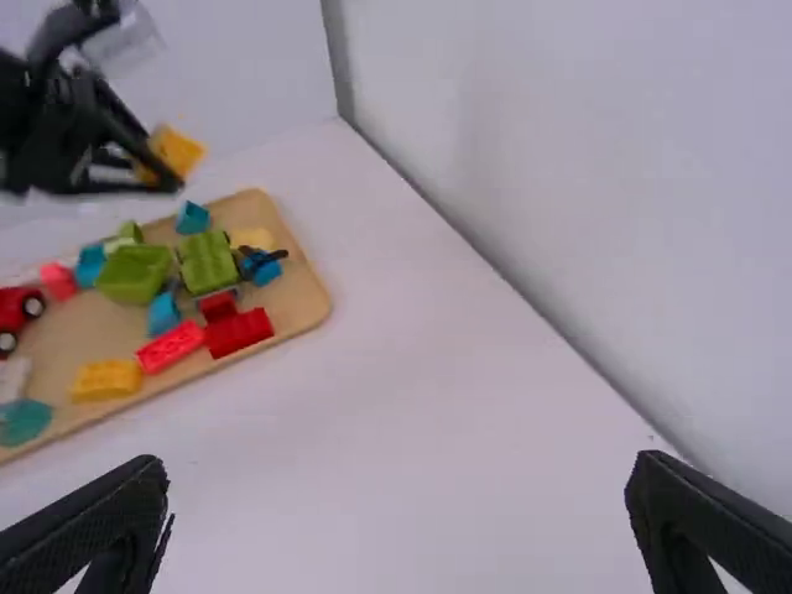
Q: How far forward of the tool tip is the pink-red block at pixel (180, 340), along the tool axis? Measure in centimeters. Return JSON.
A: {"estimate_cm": 34.9}
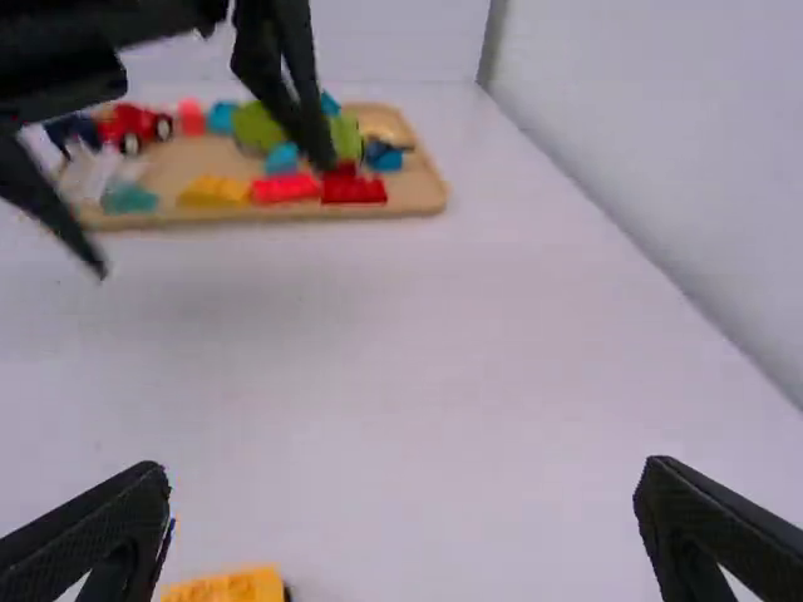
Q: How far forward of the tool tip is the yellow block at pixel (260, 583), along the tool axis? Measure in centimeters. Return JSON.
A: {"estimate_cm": 6.6}
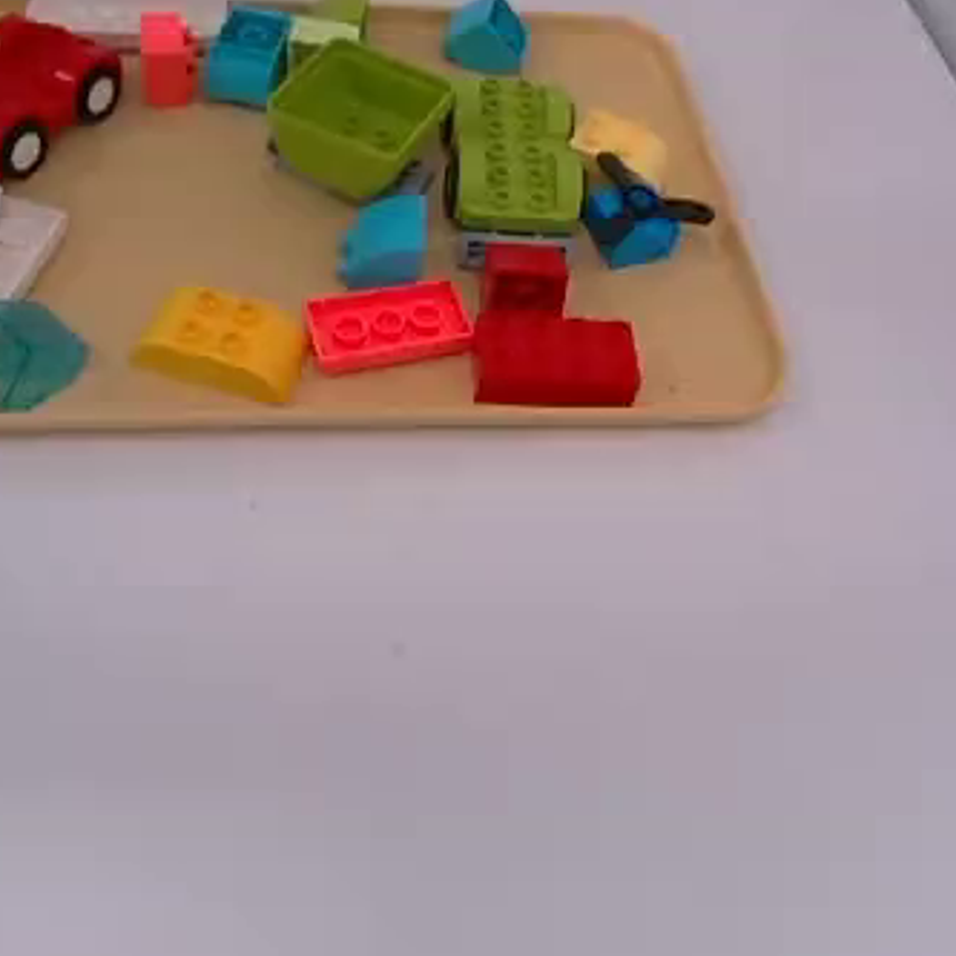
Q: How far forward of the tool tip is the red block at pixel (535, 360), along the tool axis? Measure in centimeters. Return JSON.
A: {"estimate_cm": 32.0}
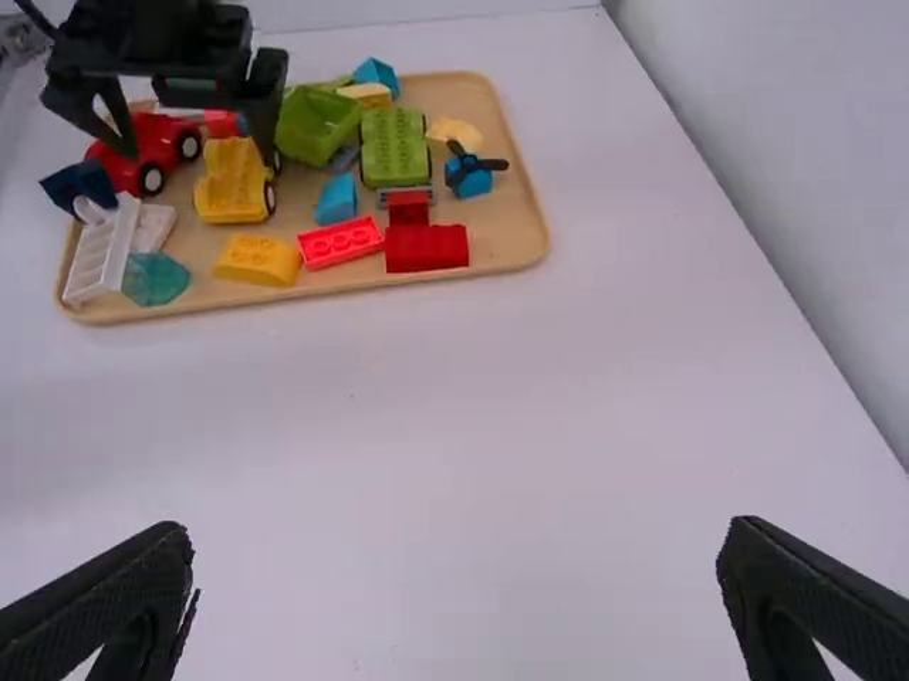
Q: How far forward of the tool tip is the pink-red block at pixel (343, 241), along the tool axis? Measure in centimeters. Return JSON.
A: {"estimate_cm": 36.5}
